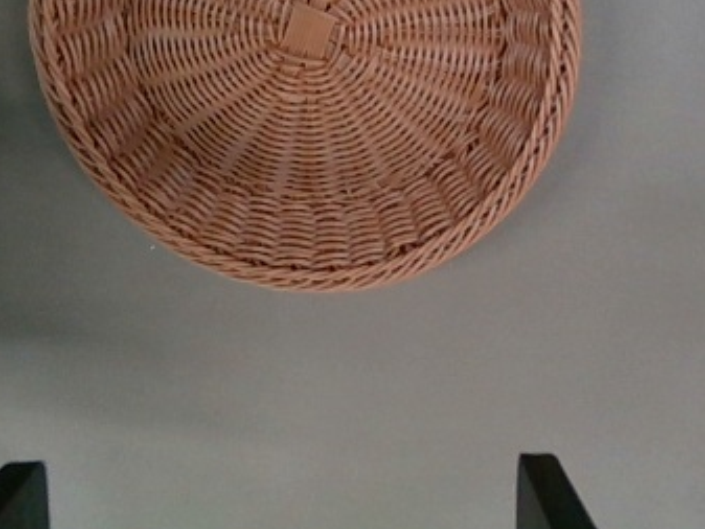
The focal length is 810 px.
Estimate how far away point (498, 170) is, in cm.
45.2
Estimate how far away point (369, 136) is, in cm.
48.9
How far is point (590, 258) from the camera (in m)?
0.53
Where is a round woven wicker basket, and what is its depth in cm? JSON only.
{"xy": [304, 21], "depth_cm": 46.3}
